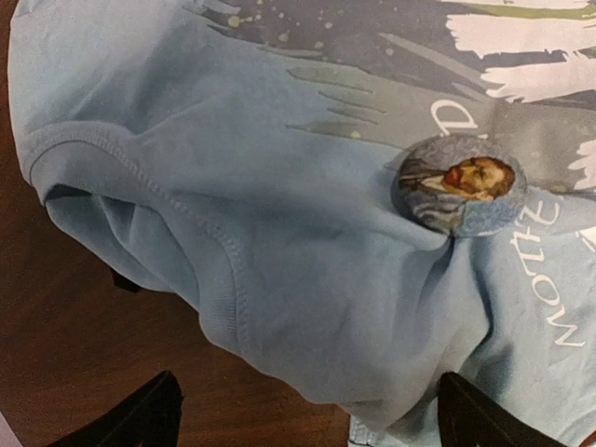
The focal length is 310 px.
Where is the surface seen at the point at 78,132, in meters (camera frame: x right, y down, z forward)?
(-0.093, -0.041, 0.101)

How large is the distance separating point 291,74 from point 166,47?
60 millimetres

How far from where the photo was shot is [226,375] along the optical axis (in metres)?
0.135

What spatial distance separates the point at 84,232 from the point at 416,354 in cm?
14.0

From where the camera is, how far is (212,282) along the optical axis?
0.107m

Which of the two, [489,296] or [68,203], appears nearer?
[489,296]

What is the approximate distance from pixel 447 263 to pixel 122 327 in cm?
15.7

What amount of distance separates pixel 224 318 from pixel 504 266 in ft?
0.328

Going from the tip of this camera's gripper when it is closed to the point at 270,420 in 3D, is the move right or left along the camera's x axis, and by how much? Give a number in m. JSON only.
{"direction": "left", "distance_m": 0.018}

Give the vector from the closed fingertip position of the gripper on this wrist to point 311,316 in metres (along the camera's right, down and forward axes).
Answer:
(0.001, -0.026, 0.006)

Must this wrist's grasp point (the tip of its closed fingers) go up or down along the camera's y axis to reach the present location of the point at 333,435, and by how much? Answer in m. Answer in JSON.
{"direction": "down", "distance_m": 0.046}

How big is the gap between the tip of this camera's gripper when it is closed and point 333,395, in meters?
0.010

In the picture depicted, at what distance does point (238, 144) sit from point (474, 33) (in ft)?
0.341

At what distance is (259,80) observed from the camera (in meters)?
0.108

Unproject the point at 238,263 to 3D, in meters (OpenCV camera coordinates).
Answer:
(-0.023, 0.010, 0.107)

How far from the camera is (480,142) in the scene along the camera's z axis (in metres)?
0.098

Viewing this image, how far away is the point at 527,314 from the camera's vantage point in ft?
0.303

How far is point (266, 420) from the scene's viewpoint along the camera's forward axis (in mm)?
136

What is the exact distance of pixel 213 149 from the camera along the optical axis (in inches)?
4.00

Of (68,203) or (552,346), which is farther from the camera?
(68,203)

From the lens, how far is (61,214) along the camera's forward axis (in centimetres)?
11.5

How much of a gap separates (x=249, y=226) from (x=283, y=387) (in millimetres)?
78

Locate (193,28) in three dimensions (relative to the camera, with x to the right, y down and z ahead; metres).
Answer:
(-0.048, -0.087, 0.108)

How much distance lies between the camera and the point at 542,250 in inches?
3.81

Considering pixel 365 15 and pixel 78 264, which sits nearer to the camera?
pixel 365 15
